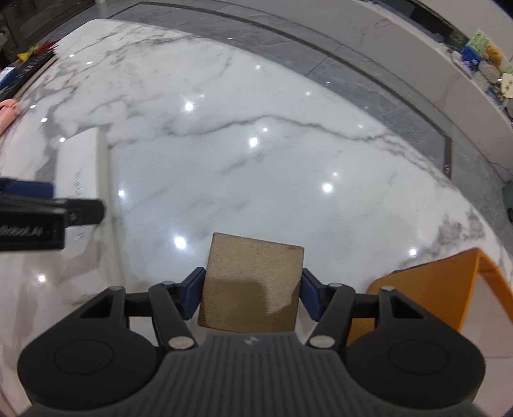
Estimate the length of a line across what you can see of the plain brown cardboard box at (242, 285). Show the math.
True size ≈ 4.8 cm
Edges: (205, 279), (298, 295)
Size in the image = √((298 − 205)² + (295 − 279)²) = 94 px
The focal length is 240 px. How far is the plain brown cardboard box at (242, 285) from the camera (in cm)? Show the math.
Distance from the camera = focal length × true size / size in the image = 240 × 4.8 / 94 = 12.3 cm
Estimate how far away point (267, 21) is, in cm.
102.9
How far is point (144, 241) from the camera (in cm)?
17.7
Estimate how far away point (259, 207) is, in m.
0.197
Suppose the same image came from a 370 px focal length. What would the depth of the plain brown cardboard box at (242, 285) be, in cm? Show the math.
Distance from the camera = focal length × true size / size in the image = 370 × 4.8 / 94 = 18.9 cm
